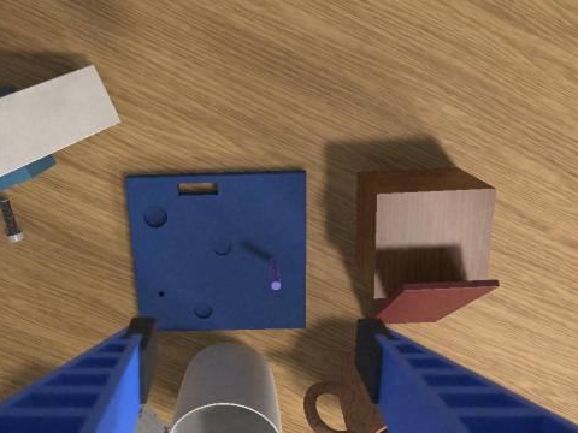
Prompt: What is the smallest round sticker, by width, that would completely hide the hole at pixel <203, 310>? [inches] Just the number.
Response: 0.6

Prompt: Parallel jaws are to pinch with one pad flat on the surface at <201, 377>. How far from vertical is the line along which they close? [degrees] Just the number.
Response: 87

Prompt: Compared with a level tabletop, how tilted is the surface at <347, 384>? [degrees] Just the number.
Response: 89

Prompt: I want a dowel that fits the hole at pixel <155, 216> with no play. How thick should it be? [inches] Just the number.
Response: 0.7

